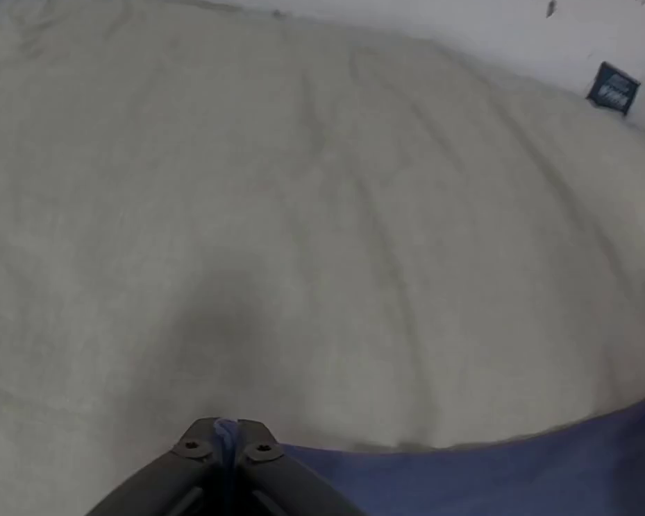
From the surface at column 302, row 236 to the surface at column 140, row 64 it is 31.3 centimeters.
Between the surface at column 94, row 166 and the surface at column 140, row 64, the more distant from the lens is the surface at column 140, row 64.
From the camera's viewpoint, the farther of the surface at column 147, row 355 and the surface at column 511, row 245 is the surface at column 511, row 245.
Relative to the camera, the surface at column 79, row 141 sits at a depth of 27.4 centimeters.
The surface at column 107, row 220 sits 23.0 centimeters from the camera.
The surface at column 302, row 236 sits 26.0 centimeters from the camera.
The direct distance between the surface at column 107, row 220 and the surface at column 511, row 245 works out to 31.1 centimeters.
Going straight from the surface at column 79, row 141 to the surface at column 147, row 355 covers 20.7 centimeters.
